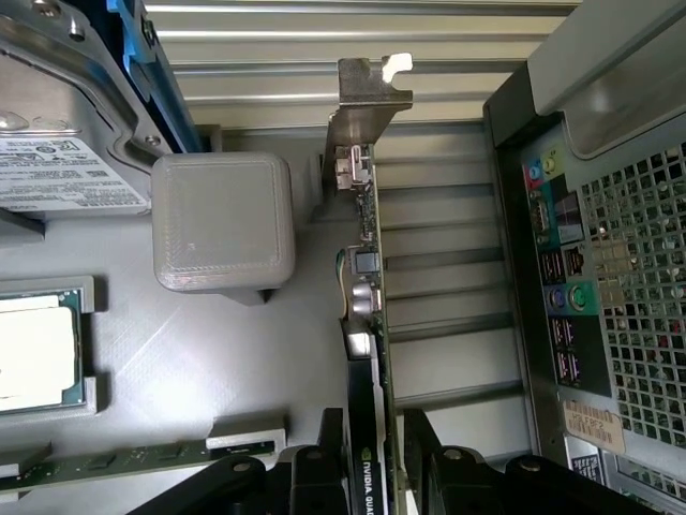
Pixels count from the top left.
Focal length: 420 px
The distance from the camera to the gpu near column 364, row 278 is 154 millimetres.
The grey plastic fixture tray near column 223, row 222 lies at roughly 85 millimetres from the camera.
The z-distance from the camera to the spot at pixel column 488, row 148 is 250 millimetres.
